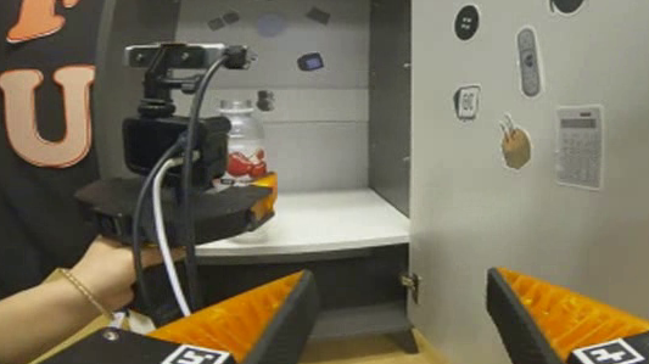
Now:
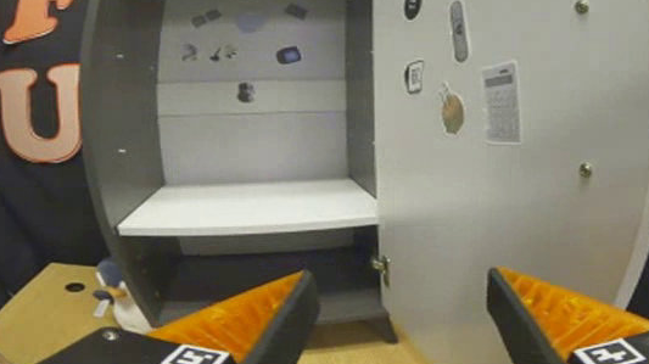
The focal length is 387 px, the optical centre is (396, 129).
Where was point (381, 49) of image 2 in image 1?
[421, 65]
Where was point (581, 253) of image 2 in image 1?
out of view
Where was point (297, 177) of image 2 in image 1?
[317, 188]
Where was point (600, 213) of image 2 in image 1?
out of view
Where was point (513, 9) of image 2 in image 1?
[600, 47]
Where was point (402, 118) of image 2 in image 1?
[448, 142]
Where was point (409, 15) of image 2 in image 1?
[462, 35]
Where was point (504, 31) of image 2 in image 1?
[588, 70]
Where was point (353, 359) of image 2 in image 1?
out of view
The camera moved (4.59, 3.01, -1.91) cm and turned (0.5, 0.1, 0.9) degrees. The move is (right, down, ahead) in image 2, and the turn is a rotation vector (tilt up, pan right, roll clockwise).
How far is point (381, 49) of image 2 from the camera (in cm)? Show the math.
Same point in image 1: (421, 65)
Lens distortion: too large to triangulate
Depth by eye ≈ 46.4 cm
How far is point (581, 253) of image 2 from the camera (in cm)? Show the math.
Same point in image 1: out of view, so can't triangulate
Depth by eye ≈ 17.4 cm
